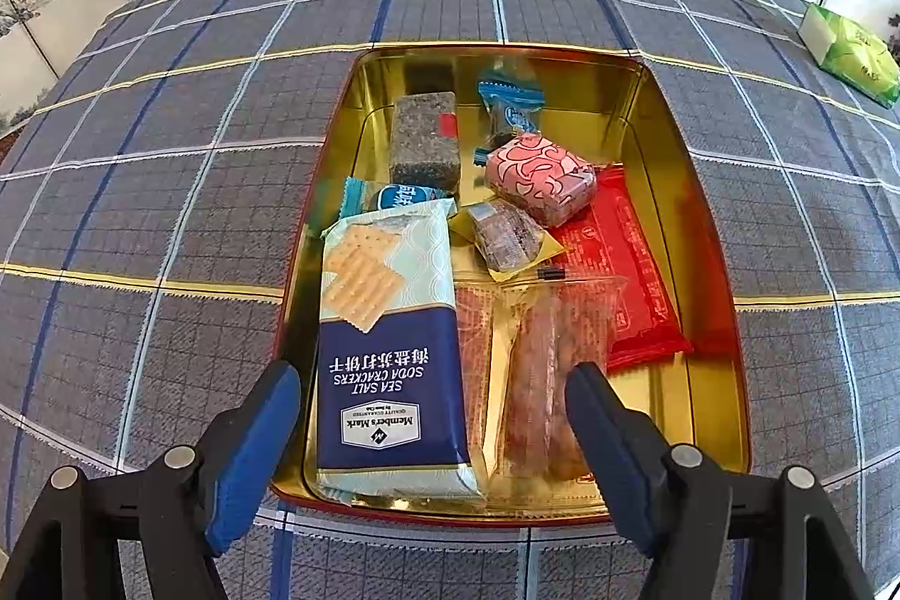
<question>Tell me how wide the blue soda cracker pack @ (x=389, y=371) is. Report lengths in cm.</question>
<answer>5.5cm</answer>
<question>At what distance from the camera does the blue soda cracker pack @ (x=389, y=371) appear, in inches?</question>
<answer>6.1in</answer>
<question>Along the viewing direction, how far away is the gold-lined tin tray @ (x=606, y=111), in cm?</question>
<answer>26.4cm</answer>
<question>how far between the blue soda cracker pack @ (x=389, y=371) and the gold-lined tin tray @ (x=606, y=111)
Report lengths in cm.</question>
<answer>21.9cm</answer>
